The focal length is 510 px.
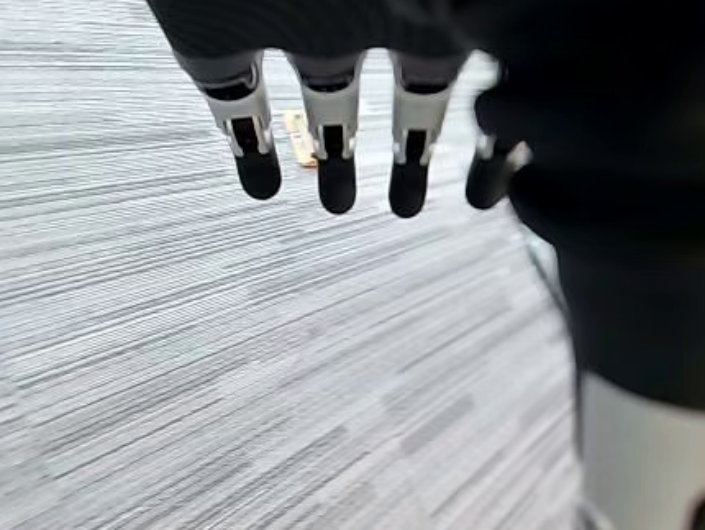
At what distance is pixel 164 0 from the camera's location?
3.28 inches

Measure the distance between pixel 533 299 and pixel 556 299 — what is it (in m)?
0.09

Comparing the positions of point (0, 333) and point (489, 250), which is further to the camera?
point (489, 250)

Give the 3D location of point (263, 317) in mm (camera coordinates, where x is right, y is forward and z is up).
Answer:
(-120, 719, -72)

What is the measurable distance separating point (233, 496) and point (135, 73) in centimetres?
55.4

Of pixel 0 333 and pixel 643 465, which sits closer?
pixel 643 465

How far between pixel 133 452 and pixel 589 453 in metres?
0.60

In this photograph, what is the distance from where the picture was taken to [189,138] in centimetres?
74.1

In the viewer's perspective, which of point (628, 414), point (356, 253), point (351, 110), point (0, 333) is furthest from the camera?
point (356, 253)

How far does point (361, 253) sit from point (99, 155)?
38.1cm

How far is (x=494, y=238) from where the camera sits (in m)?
1.06

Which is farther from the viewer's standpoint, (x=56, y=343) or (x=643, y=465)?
(x=56, y=343)

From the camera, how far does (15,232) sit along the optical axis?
598 mm

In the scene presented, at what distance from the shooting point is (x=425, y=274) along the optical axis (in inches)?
36.08

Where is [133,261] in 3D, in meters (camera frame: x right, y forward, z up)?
(-0.258, 0.653, 0.003)

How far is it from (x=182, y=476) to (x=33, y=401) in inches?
6.71

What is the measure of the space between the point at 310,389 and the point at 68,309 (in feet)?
1.00

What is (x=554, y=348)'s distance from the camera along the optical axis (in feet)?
3.54

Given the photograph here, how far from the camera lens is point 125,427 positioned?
1.941 feet

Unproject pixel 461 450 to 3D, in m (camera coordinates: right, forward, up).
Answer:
(0.184, 0.840, -0.314)

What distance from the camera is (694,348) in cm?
5.6

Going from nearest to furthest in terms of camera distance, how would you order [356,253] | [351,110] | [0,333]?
[351,110]
[0,333]
[356,253]

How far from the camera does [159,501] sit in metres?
0.58
